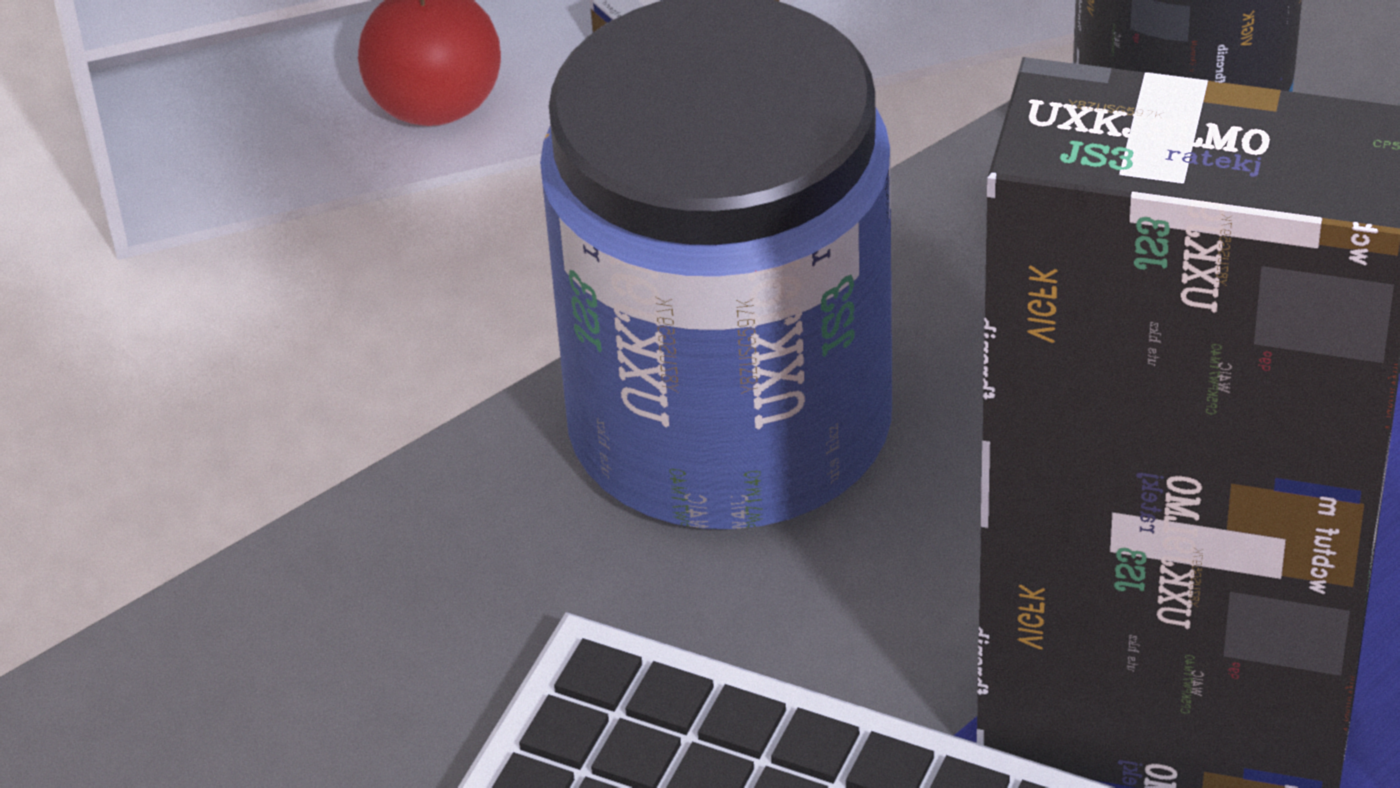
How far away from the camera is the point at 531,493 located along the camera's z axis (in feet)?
3.00

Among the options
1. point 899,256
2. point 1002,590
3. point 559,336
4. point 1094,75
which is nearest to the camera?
point 1094,75

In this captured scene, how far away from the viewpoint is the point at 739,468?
2.883 ft

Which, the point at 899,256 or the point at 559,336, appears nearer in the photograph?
the point at 559,336

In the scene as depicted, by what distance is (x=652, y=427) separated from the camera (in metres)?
0.87

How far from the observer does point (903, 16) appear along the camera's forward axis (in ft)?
6.97

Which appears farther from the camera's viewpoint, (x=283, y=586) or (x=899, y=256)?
(x=899, y=256)

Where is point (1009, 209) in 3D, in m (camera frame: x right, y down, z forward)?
(0.063, -0.037, 0.715)

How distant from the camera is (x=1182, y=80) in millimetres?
727

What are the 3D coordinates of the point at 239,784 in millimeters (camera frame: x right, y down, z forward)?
(-112, 95, 852)

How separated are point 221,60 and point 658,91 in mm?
1314

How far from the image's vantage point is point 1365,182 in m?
0.70

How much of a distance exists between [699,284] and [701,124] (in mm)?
39

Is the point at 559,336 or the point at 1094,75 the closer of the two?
the point at 1094,75

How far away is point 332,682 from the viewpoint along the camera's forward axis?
87.3cm

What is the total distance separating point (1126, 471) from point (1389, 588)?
0.478 ft

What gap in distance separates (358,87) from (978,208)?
45.77 inches

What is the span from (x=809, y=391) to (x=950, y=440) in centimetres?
6.8

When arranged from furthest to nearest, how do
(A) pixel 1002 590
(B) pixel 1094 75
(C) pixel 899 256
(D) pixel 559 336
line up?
(C) pixel 899 256 > (D) pixel 559 336 > (A) pixel 1002 590 > (B) pixel 1094 75

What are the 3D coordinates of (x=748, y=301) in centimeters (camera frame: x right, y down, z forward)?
(1.2, -2.2, 83.7)

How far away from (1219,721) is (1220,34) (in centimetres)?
19.8

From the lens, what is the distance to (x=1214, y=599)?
30.84 inches

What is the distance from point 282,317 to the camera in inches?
77.92
